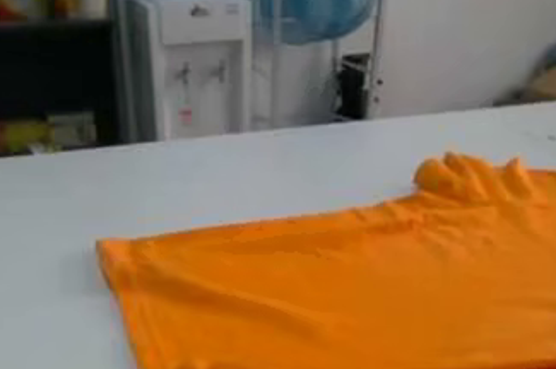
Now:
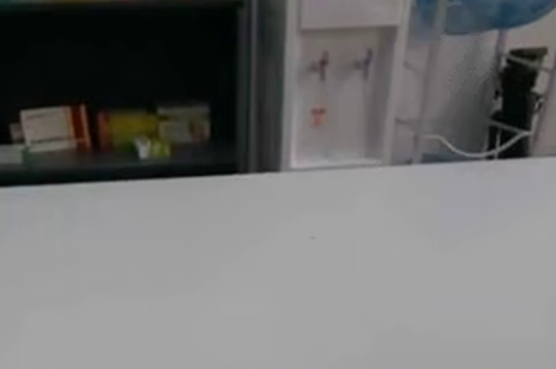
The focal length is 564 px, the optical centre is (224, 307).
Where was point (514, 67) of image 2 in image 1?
[347, 70]
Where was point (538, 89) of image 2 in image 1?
[365, 87]
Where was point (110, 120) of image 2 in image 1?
[4, 129]
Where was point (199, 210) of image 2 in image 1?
[74, 171]
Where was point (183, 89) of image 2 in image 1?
[68, 99]
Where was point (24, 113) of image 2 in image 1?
out of view
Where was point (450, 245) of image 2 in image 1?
[225, 177]
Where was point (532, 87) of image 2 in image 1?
[362, 86]
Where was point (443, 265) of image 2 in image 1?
[217, 187]
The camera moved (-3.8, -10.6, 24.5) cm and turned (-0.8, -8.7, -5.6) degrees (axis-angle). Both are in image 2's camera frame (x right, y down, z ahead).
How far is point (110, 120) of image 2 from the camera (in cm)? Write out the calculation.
Match in image 1: (4, 129)
Lens distortion: small
Without the rotation = (4, 129) rotated by (0.8, 8.7, 5.6) degrees = (115, 112)
Parallax in y = 112 - 120 = -8 px, too small to triangulate
Depth by eye ≈ 157.7 cm
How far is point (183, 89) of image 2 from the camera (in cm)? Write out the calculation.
Match in image 1: (68, 99)
Lens distortion: small
Without the rotation = (68, 99) rotated by (0.8, 8.7, 5.6) degrees = (177, 86)
Parallax in x = 177 - 183 = -6 px, too small to triangulate
Depth by eye ≈ 159.7 cm
